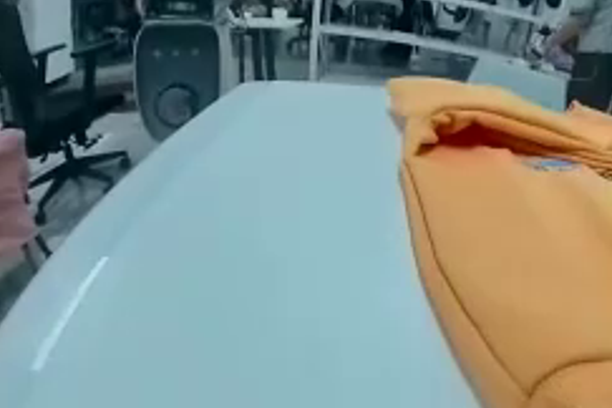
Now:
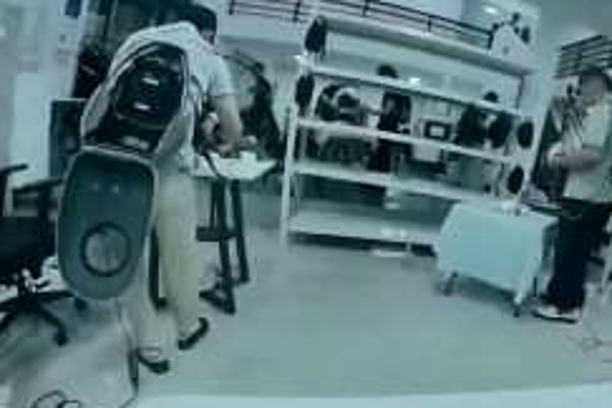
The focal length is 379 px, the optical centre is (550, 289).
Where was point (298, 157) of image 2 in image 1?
[324, 20]
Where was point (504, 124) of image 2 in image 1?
out of view
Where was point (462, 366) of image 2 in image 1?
hidden
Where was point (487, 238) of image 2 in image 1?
[512, 93]
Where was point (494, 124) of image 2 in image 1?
out of view
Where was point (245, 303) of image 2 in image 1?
hidden
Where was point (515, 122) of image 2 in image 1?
out of view
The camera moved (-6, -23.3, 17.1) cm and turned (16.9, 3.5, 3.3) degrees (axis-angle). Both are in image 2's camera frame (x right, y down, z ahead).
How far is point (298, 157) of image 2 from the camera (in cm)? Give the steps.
Same point in image 1: (324, 20)
Lens distortion: too large to triangulate
Depth by eye ≈ 289.4 cm
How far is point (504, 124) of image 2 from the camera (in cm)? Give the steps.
Same point in image 1: out of view, so can't triangulate
Depth by eye ≈ 308.1 cm
